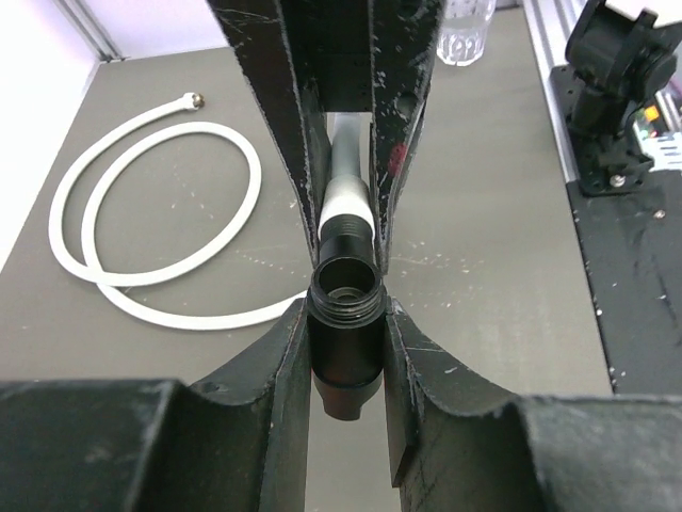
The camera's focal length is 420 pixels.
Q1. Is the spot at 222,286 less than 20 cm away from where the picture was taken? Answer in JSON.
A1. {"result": false}

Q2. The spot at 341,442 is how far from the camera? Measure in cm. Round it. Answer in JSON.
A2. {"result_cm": 37}

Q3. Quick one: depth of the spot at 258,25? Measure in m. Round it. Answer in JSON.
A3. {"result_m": 0.12}

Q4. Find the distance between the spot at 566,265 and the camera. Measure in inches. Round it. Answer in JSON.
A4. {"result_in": 16}

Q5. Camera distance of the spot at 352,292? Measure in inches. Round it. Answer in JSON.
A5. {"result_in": 5}

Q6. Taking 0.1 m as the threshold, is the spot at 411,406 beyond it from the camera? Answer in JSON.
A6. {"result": false}

